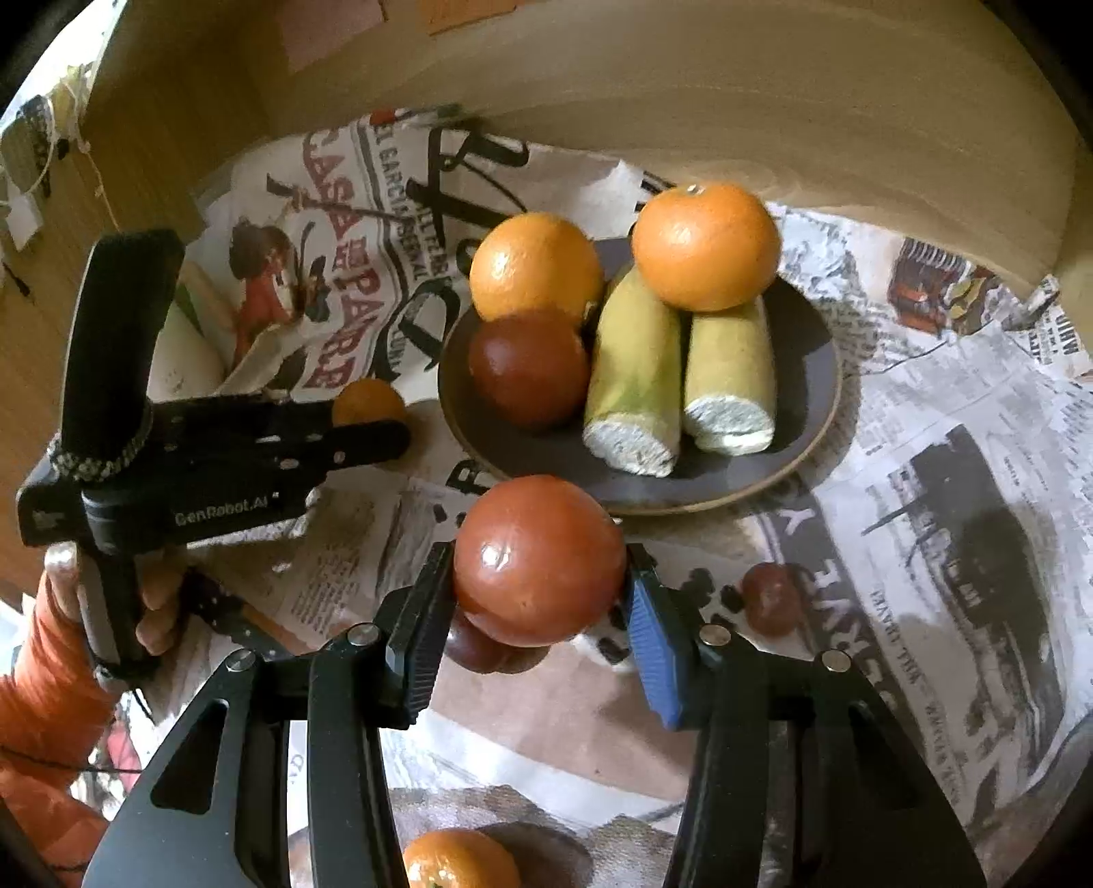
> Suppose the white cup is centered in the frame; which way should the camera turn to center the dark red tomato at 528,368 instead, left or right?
Right.
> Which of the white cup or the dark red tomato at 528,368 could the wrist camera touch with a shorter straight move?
The dark red tomato.
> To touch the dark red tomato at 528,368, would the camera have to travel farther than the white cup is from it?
No.
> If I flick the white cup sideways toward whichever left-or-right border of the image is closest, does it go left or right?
Left.
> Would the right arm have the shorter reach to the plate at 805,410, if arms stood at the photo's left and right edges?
Yes.
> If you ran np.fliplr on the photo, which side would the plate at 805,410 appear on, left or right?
Left.
